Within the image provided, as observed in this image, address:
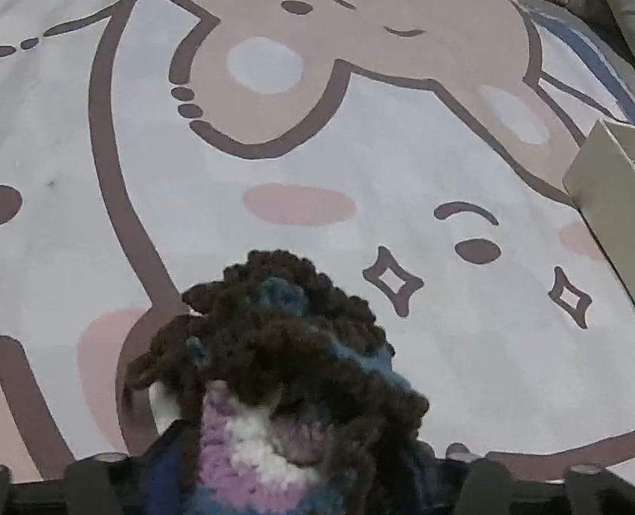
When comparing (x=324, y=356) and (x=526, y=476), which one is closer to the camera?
(x=324, y=356)

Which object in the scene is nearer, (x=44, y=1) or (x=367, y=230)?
(x=367, y=230)

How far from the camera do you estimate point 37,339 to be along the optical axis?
0.537ft

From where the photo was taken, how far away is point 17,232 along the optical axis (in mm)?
190

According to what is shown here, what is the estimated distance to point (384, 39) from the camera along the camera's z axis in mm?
378

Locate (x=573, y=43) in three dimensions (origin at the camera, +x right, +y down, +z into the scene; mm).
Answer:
(253, -215, 484)

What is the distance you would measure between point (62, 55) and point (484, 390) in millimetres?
270

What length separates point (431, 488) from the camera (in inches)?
4.27

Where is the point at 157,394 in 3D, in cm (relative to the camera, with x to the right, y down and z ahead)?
(-4.8, 4.1, 15.9)

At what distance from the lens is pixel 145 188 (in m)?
0.222

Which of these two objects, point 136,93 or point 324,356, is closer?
point 324,356

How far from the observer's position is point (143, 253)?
200 millimetres

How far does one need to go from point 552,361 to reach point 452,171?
0.380ft

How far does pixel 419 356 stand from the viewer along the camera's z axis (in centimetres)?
20.6

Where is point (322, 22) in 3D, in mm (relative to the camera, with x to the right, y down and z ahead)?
(5, -165, 368)

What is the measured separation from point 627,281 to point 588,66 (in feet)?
0.897

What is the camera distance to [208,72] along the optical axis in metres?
0.291

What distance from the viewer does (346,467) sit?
4.53 inches

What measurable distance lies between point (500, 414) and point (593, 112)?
11.38 inches

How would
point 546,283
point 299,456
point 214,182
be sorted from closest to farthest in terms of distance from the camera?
point 299,456, point 214,182, point 546,283

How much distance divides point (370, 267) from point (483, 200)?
0.299 ft

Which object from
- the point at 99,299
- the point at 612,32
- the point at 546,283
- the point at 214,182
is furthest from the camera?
the point at 612,32

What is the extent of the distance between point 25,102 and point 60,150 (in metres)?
0.045
